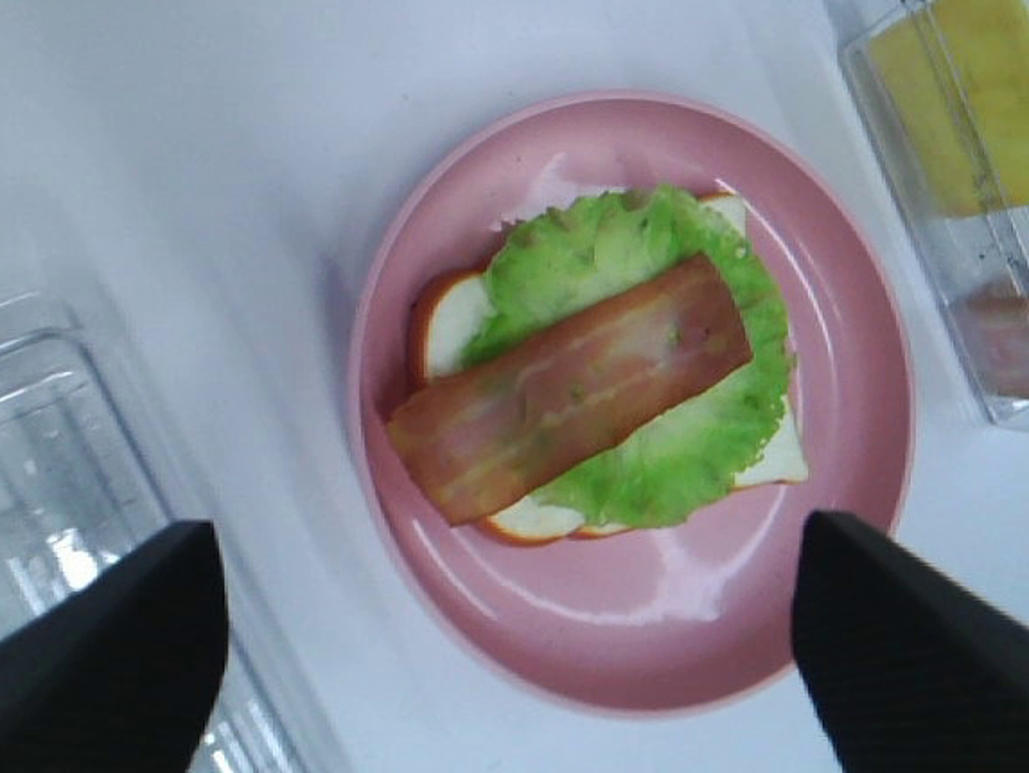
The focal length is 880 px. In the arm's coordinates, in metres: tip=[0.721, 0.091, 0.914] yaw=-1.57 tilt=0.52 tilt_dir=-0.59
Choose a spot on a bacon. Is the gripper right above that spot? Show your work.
Bacon: at (505, 425)
Where the gripper would land: (328, 472)
Offset right in the picture ≈ 0.049 m
Offset up in the picture ≈ 0.017 m
Picture right, in the arm's axes = (cos(yaw), sin(yaw)) = (cos(-1.57), sin(-1.57)) = (0.001, -1.000)
Picture up, in the arm's axes = (-sin(yaw), cos(yaw)) = (1.000, 0.001)
Move = offset right * picture right + offset up * picture up = 0.049 * (0.001, -1.000) + 0.017 * (1.000, 0.001) = (0.017, -0.049) m
New position = tip + move = (0.721, 0.091) + (0.017, -0.049) = (0.738, 0.042) m
Length of the move = sqrt(0.017^2 + (-0.049)^2) = 0.052 m
Lined up (within 0.02 m)? 0.052 >= 0.02, so no
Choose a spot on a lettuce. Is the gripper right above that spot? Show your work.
Lettuce: at (573, 257)
Where the gripper would land: (328, 472)
Offset right in the picture ≈ 0.074 m
Offset up in the picture ≈ 0.071 m
Picture right, in the arm's axes = (cos(yaw), sin(yaw)) = (cos(-1.57), sin(-1.57)) = (0.001, -1.000)
Picture up, in the arm's axes = (-sin(yaw), cos(yaw)) = (1.000, 0.001)
Move = offset right * picture right + offset up * picture up = 0.074 * (0.001, -1.000) + 0.071 * (1.000, 0.001) = (0.071, -0.074) m
New position = tip + move = (0.721, 0.091) + (0.071, -0.074) = (0.792, 0.017) m
Length of the move = sqrt(0.071^2 + (-0.074)^2) = 0.103 m
Lined up (within 0.02 m)? 0.103 >= 0.02, so no
